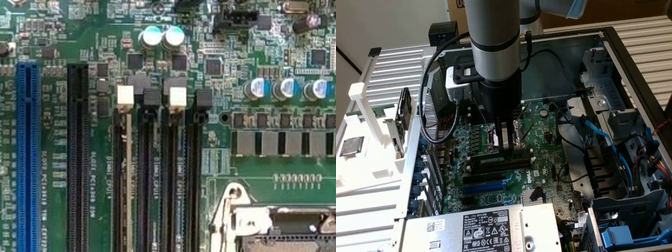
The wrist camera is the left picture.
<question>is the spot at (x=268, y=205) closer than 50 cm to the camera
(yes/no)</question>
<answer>yes</answer>
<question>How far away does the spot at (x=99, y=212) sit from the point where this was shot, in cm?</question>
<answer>roughly 19.7 cm</answer>
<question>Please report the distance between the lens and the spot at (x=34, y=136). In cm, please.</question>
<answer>roughly 18.5 cm</answer>
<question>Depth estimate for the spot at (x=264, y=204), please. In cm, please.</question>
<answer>roughly 21.1 cm</answer>
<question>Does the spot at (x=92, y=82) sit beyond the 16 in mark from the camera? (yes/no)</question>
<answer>no</answer>
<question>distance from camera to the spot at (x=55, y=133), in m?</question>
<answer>roughly 0.194 m</answer>
